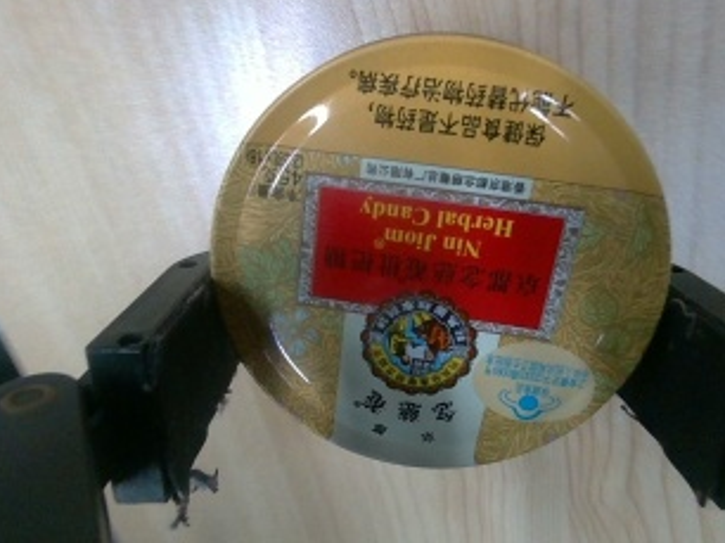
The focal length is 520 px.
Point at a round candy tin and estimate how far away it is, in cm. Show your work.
Pixel: (441, 228)
Opposite edges: (212, 251), (666, 251)
Size in the image = 666 - 212 = 454 px
True size ≈ 6.9 cm
Depth = focal length × true size / size in the image = 520 × 6.9 / 454 = 7.9 cm
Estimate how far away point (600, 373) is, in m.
0.082
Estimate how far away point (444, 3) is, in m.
0.115
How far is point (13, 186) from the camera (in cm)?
14.7
